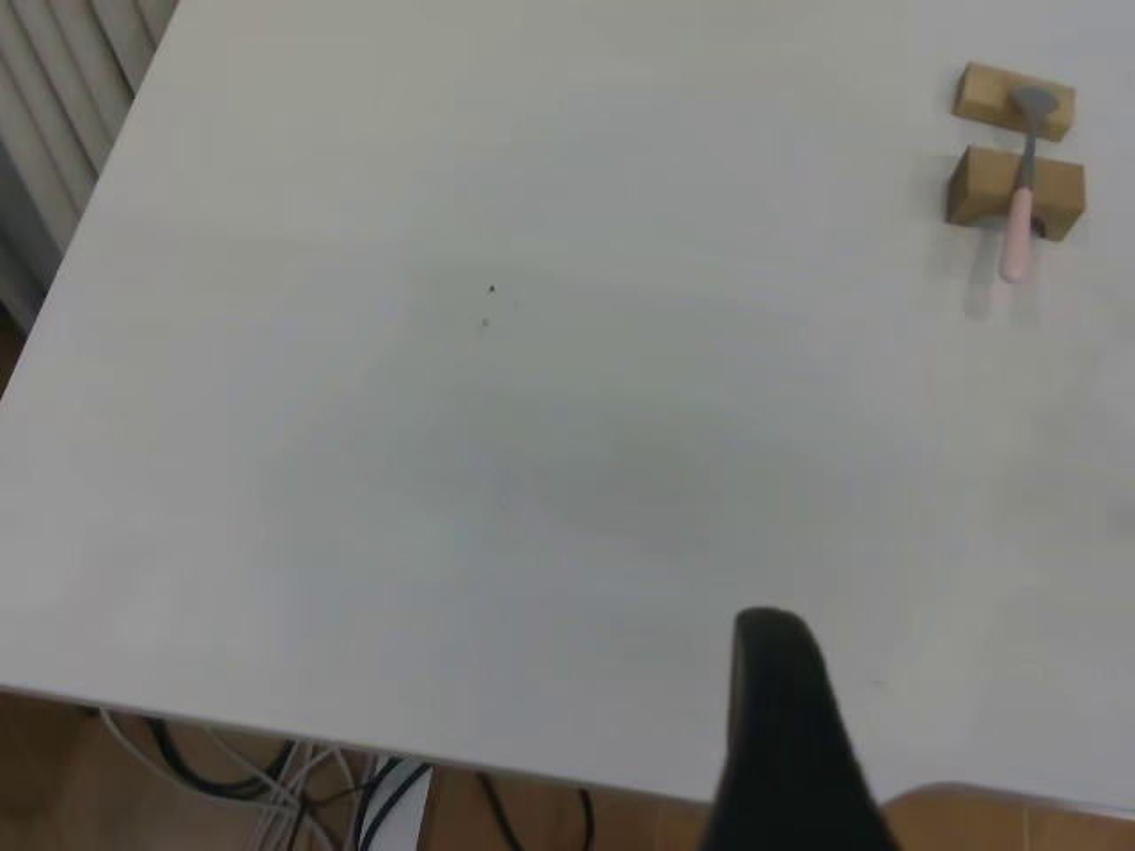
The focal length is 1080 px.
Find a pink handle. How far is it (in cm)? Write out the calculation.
Pixel: (1018, 234)
Edge pixels: (1014, 282), (1019, 189)
Size in pixels = sqrt((1019 - 1014)^2 + (282 - 189)^2) = 93 px
True size: about 4.9 cm
Depth = focal length * true size / size in pixels = 1080 * 4.9 / 93 = 56.9 cm
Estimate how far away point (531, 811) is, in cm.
125.8
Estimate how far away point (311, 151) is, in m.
0.59
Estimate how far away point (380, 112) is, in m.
0.61
